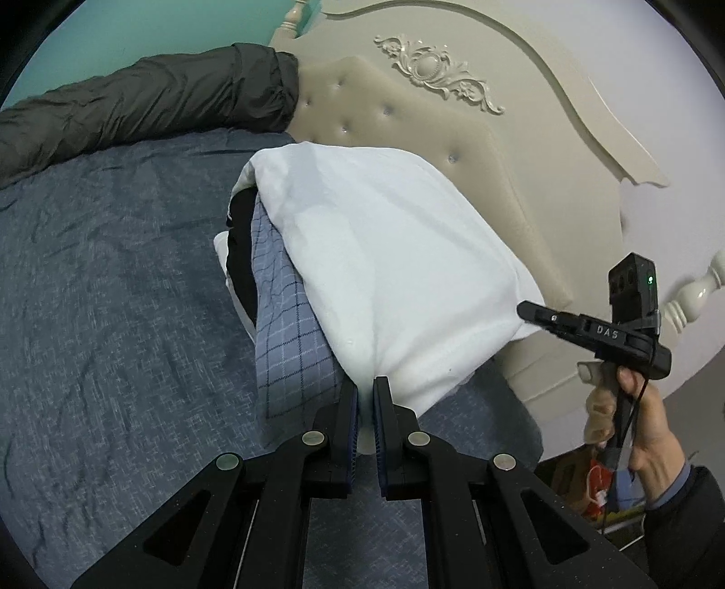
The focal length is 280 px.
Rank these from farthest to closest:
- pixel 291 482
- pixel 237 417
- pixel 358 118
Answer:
1. pixel 358 118
2. pixel 237 417
3. pixel 291 482

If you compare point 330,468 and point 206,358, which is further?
point 206,358

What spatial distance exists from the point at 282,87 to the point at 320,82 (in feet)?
0.37

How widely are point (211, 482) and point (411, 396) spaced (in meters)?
0.12

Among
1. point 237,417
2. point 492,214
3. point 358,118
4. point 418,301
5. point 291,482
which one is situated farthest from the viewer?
point 358,118

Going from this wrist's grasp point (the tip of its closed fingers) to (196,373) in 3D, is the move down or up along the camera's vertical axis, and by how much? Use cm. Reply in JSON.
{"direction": "down", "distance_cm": 5.2}

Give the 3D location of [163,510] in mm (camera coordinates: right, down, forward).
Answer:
(-51, 52, 44)

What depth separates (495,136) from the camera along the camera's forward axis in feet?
1.39

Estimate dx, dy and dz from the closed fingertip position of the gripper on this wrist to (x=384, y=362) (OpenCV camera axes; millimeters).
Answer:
(12, -6, 18)

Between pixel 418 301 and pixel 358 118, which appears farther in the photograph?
pixel 358 118

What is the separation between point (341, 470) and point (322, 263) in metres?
0.12

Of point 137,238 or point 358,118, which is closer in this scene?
point 137,238

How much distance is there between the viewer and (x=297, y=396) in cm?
13.8

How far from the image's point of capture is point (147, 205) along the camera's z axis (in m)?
0.43

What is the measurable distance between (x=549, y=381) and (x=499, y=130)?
53.6cm

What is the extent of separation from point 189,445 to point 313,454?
1.008 feet

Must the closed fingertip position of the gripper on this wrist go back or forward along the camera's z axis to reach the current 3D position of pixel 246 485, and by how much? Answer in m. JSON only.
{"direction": "back", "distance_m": 0.067}

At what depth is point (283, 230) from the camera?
175 millimetres

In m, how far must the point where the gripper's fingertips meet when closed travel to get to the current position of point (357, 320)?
0.03

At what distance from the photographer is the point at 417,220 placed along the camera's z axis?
23.2 cm

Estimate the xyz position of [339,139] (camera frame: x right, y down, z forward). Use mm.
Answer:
(-64, -454, 650)

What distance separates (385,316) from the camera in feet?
0.53

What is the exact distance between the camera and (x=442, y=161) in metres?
0.51

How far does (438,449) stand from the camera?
0.247 ft

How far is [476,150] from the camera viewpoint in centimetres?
45.2

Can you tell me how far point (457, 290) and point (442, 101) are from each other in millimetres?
505

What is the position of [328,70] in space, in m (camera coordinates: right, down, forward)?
(-0.098, -0.684, 0.577)
